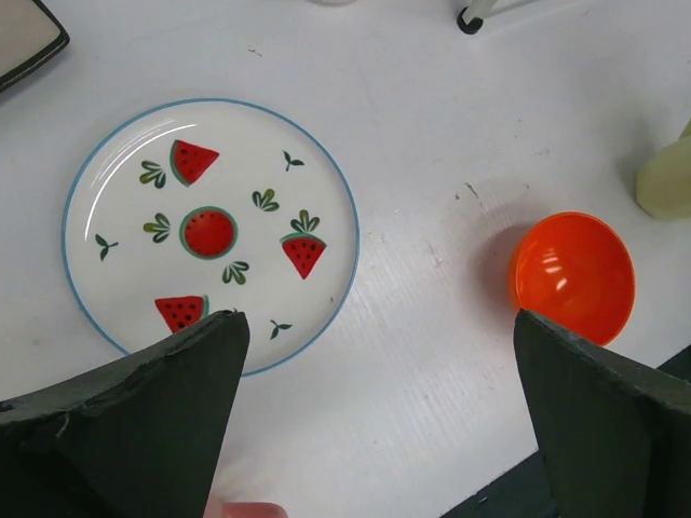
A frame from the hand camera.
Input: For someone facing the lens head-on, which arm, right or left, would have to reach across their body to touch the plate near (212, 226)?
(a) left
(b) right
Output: (a)
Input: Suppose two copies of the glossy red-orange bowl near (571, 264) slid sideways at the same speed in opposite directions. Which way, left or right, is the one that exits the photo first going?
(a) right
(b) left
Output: (a)
